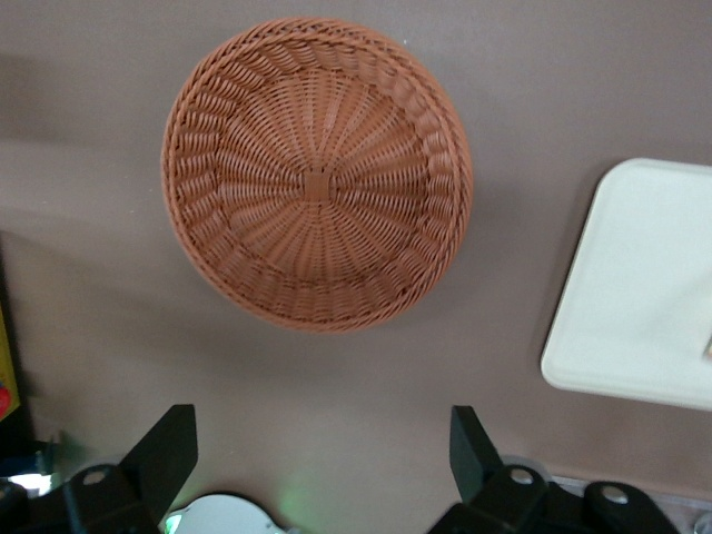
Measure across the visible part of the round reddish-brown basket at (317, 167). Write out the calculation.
Physical span ≈ 28.4 cm
Opposite edges: (164, 174), (471, 174)
Apparent span = 471 - 164 = 307 px
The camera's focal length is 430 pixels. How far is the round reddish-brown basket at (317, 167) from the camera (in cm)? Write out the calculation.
Depth = focal length · physical span / apparent span = 430 · 28.4 / 307 = 39.8 cm
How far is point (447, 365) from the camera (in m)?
0.522
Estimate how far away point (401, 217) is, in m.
0.448
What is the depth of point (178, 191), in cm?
41.7
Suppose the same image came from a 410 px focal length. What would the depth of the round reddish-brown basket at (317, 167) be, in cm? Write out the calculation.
Depth = focal length · physical span / apparent span = 410 · 28.4 / 307 = 37.9 cm
